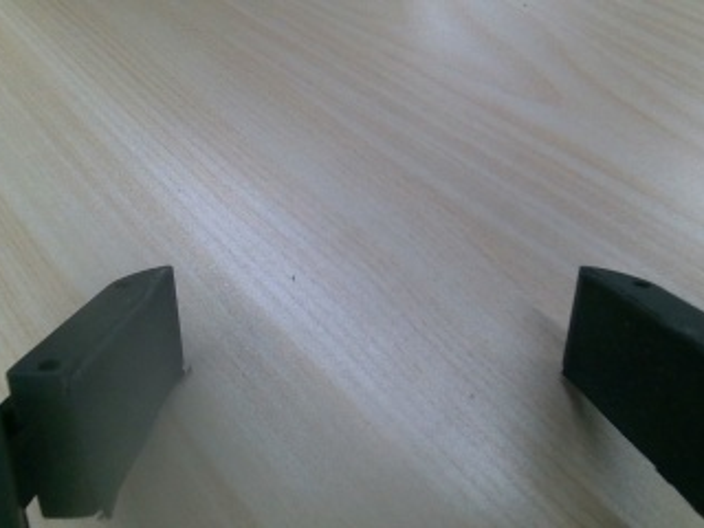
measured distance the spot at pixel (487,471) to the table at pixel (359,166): 7.9cm.
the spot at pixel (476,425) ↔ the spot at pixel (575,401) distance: 2.2cm.
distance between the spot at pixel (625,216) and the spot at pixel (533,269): 3.0cm.
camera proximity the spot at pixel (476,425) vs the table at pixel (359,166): The spot at pixel (476,425).
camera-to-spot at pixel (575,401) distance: 10.1cm.
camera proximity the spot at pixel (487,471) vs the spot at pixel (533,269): The spot at pixel (487,471).
